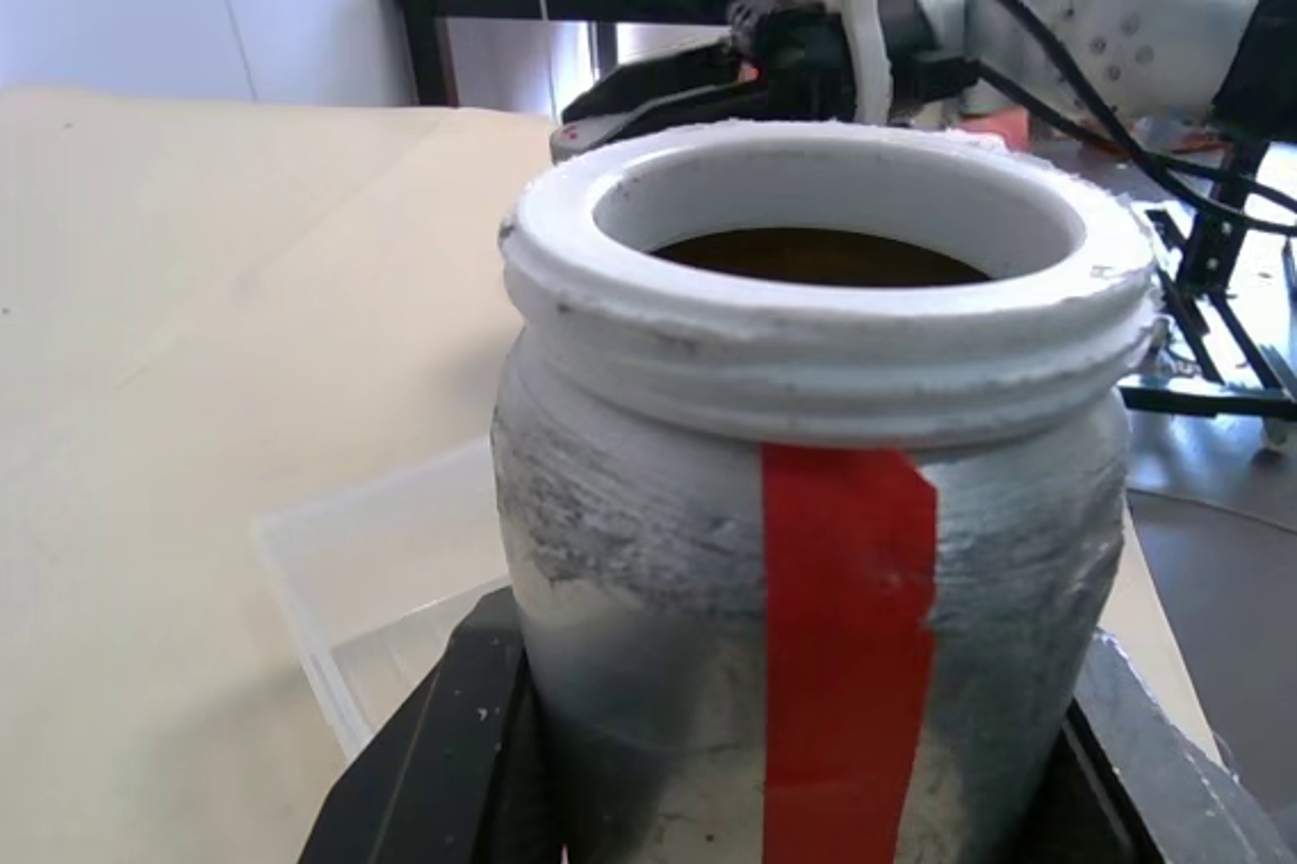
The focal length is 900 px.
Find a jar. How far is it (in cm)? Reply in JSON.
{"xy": [810, 514], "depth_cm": 5.3}
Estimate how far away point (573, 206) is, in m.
0.062
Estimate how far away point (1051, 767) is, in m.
0.068
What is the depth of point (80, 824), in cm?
21.3
